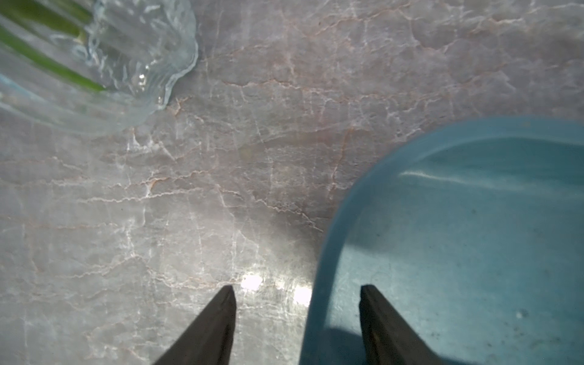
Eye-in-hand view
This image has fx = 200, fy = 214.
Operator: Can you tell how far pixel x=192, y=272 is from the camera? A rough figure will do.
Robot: Looks like 14 cm.
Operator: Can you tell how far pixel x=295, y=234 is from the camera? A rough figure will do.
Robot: Looks like 13 cm.
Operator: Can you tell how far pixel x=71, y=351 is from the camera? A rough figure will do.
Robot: Looks like 16 cm.
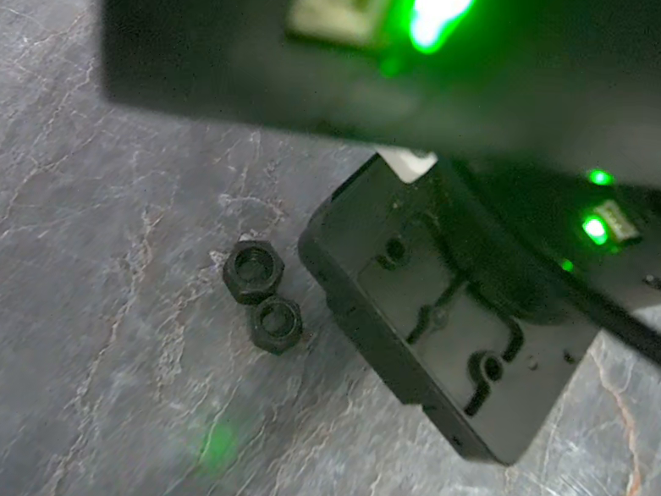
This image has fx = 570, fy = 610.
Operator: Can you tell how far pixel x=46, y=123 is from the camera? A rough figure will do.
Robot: Looks like 24 cm.
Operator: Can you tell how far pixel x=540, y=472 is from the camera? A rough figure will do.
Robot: Looks like 22 cm.
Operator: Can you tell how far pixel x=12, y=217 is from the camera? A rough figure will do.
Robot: Looks like 22 cm.
